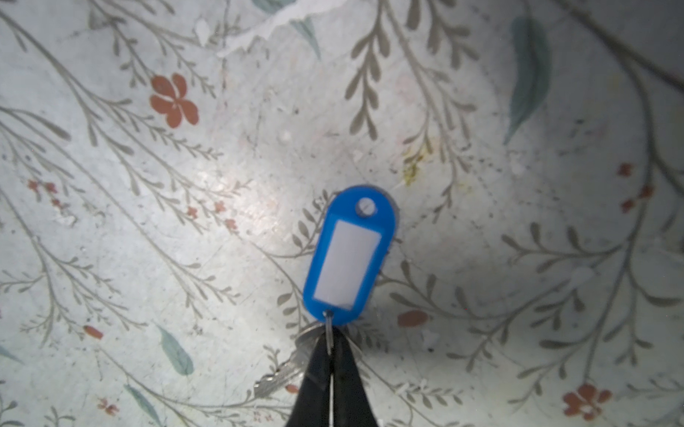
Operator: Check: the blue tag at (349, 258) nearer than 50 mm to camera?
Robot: No
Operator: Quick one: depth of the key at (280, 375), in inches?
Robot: 4.1 in
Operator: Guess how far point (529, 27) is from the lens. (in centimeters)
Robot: 6.2 cm
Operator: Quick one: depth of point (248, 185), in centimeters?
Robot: 7.8 cm
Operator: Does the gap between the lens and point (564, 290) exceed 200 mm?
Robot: No
